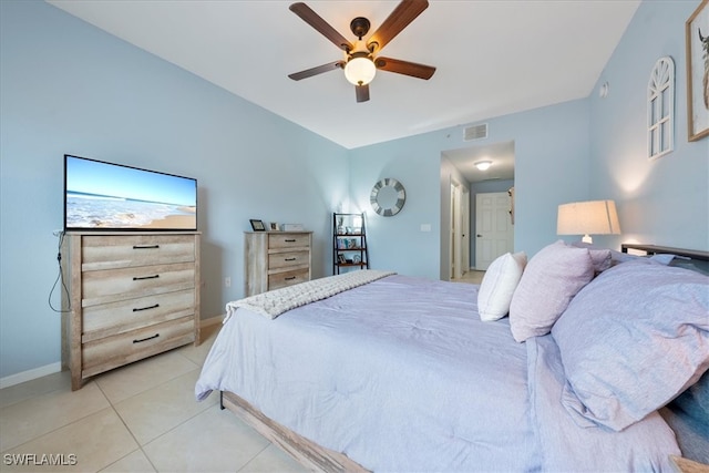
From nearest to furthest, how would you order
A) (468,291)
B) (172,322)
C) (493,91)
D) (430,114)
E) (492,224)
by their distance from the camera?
(468,291), (172,322), (493,91), (430,114), (492,224)

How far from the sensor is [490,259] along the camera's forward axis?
20.3 feet

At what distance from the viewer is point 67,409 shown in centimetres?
148

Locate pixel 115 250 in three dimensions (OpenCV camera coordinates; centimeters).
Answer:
(-168, 10, 181)

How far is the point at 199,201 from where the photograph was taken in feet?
8.80

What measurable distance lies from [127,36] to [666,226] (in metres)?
4.01

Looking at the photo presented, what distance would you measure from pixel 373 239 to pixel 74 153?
12.0ft

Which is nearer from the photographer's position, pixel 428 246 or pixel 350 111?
pixel 350 111

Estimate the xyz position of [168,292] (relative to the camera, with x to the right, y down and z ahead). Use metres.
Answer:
(-1.51, 0.46, 2.09)

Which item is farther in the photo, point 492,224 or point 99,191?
point 492,224

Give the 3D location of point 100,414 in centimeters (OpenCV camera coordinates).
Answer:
(-143, 100, 144)

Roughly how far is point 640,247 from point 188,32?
3.52 metres

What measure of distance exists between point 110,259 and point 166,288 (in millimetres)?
428

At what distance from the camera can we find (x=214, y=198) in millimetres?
2801

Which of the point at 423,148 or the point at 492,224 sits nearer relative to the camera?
the point at 423,148

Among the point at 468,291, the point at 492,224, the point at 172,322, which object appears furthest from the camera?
the point at 492,224

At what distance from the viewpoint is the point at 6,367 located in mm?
1672

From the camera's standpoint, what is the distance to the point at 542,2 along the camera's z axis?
1749 mm

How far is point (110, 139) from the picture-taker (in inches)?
82.6

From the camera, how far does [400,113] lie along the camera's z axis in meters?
3.35

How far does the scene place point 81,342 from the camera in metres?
1.65

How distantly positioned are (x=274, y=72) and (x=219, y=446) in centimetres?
293

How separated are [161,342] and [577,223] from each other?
343 centimetres
